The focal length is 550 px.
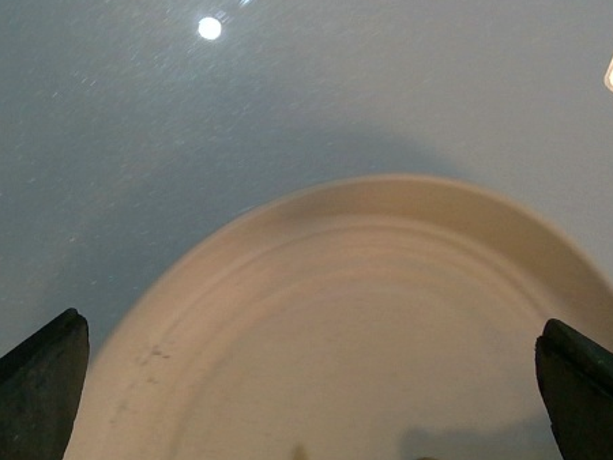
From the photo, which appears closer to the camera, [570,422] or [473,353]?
[570,422]

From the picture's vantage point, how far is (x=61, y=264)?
17.4 centimetres

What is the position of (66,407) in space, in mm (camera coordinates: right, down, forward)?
(-41, 30, 89)

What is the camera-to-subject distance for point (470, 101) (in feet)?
0.806

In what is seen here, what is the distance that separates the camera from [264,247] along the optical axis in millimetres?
186

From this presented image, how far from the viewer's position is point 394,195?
19.8cm

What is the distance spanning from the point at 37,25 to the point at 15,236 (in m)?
0.076

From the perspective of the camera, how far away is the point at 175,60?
200 mm

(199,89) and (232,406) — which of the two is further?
(199,89)

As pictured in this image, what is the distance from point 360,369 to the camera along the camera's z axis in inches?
7.61

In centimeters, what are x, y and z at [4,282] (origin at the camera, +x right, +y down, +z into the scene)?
(-9.8, 1.7, 16.9)

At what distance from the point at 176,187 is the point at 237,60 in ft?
0.189

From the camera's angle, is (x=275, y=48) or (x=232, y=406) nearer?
(x=232, y=406)

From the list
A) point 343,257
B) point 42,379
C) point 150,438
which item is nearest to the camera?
point 42,379

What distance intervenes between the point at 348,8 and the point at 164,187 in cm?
11.2

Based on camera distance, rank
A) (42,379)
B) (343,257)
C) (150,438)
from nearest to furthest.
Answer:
1. (42,379)
2. (150,438)
3. (343,257)

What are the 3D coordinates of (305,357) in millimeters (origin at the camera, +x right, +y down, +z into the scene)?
(0, 43, 185)

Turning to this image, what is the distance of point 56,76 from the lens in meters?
0.184

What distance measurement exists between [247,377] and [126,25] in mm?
134

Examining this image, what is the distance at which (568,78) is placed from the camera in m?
0.274

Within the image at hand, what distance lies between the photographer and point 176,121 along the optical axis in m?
0.196

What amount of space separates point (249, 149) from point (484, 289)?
0.341 feet
